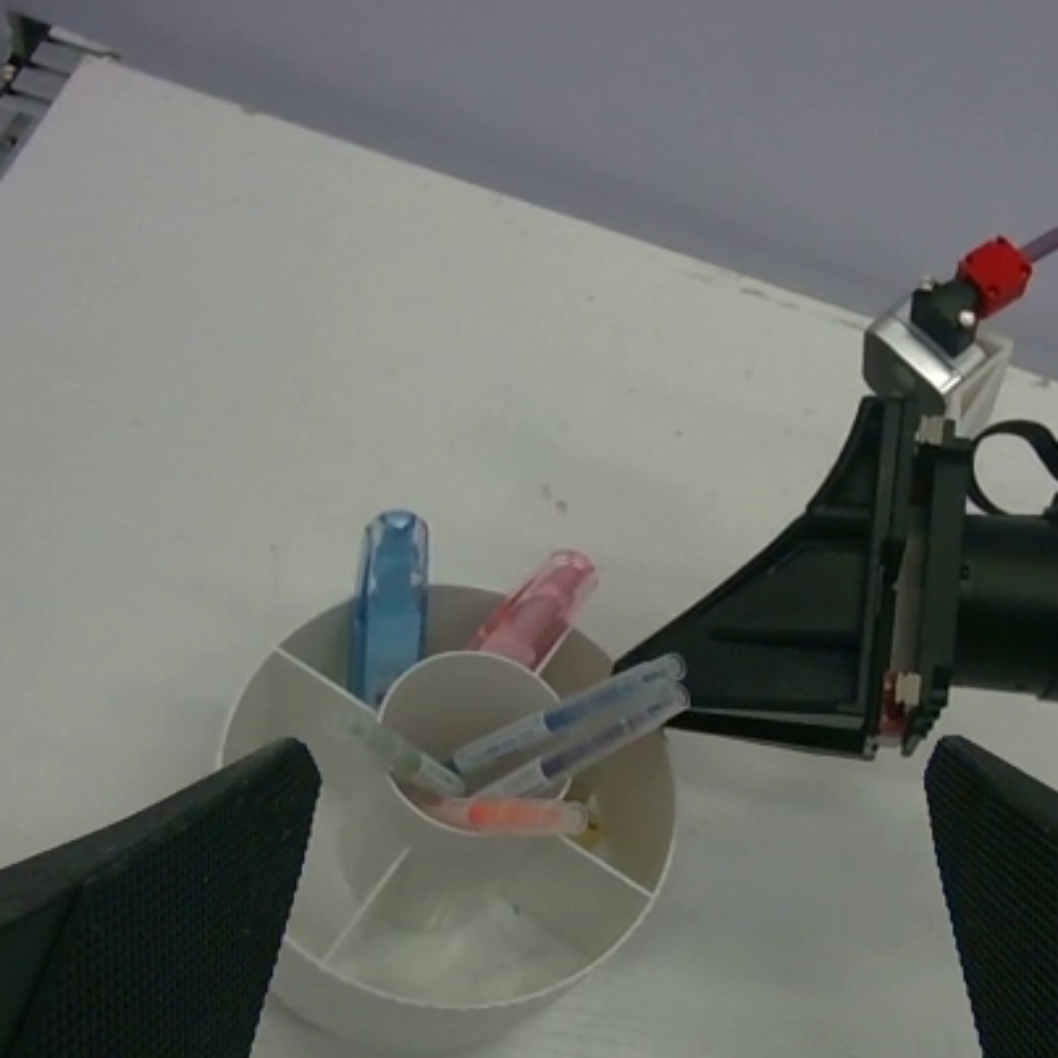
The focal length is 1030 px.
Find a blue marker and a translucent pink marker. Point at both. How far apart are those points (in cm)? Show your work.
Blue marker: pixel (389, 618), depth ≈ 34.1 cm
Translucent pink marker: pixel (529, 623), depth ≈ 36.1 cm
Gap across the image ≈ 4.4 cm
Depth gap = 36.1 - 34.1 = 2.0 cm
Total distance = √(gap across the image² + depth gap²) = √(4.4² + 2.0²) = 4.8 cm
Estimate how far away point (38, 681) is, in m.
0.390
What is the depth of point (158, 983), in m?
0.105
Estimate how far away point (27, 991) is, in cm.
8.4
